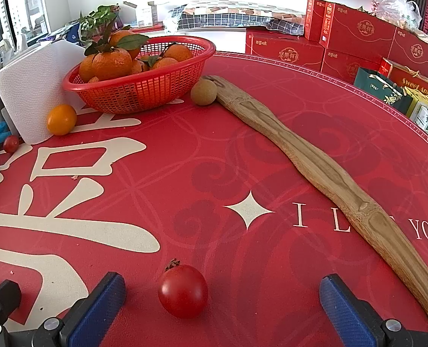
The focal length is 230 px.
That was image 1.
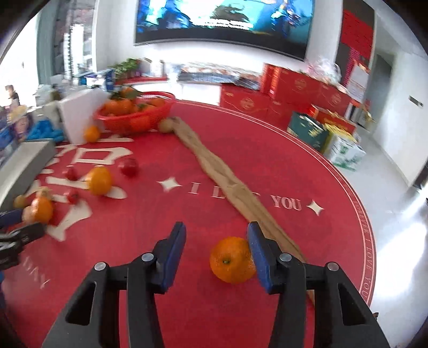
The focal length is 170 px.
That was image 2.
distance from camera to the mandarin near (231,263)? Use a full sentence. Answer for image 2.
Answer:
The distance from the camera to the mandarin near (231,263) comes out to 4.0 in.
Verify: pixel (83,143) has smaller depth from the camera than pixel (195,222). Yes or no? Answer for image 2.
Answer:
No
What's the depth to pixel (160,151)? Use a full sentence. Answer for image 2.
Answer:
The depth of pixel (160,151) is 9.4 in.
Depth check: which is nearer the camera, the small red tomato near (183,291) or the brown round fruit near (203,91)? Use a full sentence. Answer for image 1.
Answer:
Between the small red tomato near (183,291) and the brown round fruit near (203,91), the one more in the foreground is the small red tomato.
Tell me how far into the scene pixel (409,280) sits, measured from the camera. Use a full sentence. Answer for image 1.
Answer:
In camera coordinates, pixel (409,280) has a depth of 3.5 in.
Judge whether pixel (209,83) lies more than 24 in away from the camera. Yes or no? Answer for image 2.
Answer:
Yes
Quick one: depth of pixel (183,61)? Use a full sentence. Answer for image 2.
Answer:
Along the camera's viewing axis, pixel (183,61) is 54.1 in out.
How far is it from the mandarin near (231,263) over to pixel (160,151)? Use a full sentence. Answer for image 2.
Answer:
Going straight from the mandarin near (231,263) to pixel (160,151) covers 7.7 in.
